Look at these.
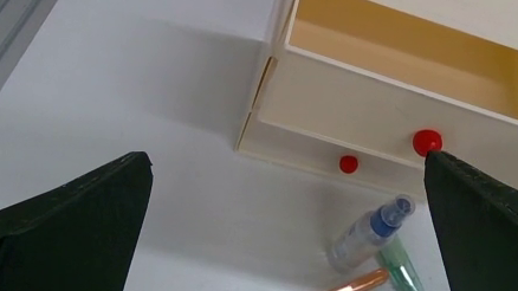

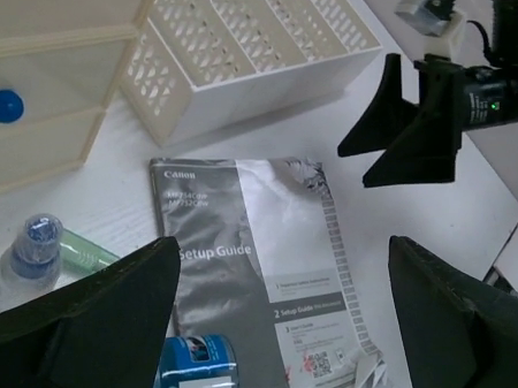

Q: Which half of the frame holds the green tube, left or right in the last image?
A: Left
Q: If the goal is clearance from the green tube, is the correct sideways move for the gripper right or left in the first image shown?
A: Left
